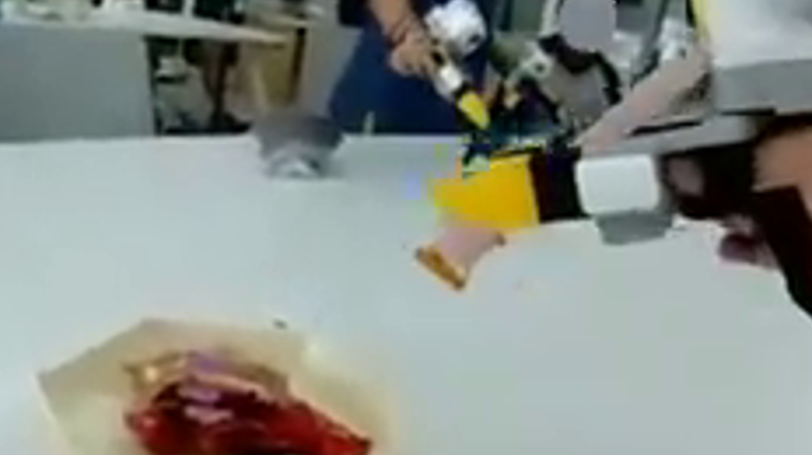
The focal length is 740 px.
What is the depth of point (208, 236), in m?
0.758
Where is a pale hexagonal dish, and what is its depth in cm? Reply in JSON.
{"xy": [89, 393], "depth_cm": 42.7}
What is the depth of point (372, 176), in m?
1.101
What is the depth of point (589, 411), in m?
0.534
